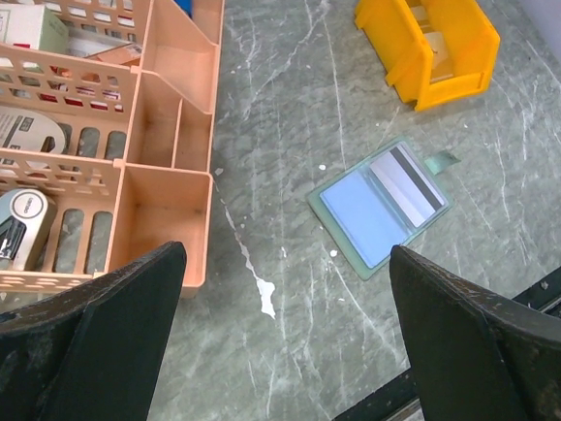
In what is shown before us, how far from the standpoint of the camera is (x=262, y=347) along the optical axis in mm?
342

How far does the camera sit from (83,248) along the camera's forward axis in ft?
1.063

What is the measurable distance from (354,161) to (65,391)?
38.5 centimetres

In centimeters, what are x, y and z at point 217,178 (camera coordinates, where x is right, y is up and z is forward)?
(-6.2, 3.2, 37.9)

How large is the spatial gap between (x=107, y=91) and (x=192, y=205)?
4.82 inches

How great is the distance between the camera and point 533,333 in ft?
0.233

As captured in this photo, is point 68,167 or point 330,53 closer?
point 68,167

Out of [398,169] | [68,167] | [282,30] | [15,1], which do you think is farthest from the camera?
[282,30]

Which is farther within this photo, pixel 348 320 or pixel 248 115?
pixel 248 115

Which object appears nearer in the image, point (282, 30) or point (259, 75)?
point (259, 75)

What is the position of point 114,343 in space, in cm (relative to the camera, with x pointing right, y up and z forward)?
(-4.2, -3.4, 9.7)

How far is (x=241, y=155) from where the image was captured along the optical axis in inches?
15.48

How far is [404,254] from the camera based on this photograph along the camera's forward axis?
5.32 inches

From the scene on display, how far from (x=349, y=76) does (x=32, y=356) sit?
0.460m

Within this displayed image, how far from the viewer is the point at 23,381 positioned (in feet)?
0.213

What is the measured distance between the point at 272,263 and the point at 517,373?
0.301m

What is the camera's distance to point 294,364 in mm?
345

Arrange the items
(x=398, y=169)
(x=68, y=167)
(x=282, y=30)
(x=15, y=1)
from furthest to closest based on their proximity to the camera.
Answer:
(x=282, y=30) → (x=398, y=169) → (x=15, y=1) → (x=68, y=167)

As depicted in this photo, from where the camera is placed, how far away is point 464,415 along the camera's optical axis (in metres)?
0.094

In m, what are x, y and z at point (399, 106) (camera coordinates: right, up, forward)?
(0.150, 0.131, 0.472)

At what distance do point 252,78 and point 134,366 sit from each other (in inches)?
14.64

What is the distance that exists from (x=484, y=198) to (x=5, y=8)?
0.520 meters

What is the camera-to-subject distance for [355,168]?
0.421 meters
